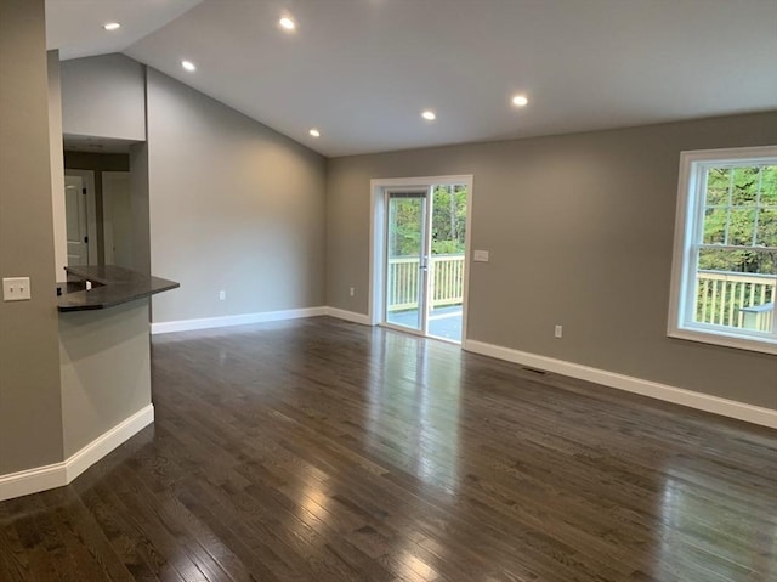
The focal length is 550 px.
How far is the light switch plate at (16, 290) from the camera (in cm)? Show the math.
Opposite edges: (2, 289), (30, 289)
Real size ≈ 14.1 cm
Size in pixels = 30 − 2 = 28 px
Distance = focal length × real size / size in pixels = 550 × 14.1 / 28 = 277.0 cm
